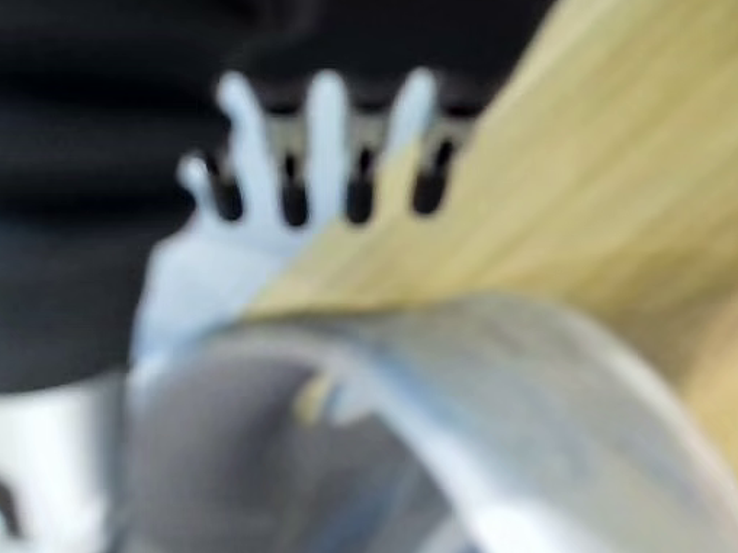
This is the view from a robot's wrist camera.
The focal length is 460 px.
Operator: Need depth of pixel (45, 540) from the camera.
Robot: 11.9 centimeters
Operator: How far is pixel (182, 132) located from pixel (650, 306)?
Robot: 23.6 centimeters
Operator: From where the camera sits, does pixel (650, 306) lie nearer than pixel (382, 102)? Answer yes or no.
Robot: no
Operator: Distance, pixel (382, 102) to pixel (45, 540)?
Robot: 14.5 centimeters
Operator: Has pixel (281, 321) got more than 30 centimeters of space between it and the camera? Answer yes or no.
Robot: no
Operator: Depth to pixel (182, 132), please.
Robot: 6.3 centimeters
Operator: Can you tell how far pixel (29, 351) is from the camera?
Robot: 8.2 centimeters
